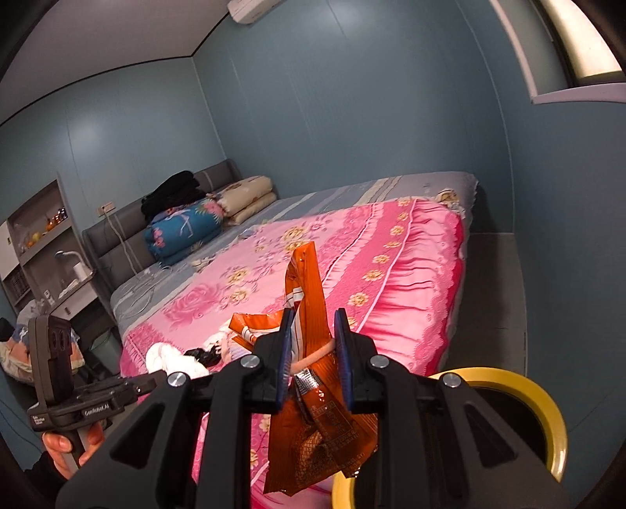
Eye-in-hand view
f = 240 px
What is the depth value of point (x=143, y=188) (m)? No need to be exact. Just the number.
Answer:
1.9
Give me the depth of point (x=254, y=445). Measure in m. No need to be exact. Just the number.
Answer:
0.3
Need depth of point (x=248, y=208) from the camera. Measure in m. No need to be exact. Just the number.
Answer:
2.1
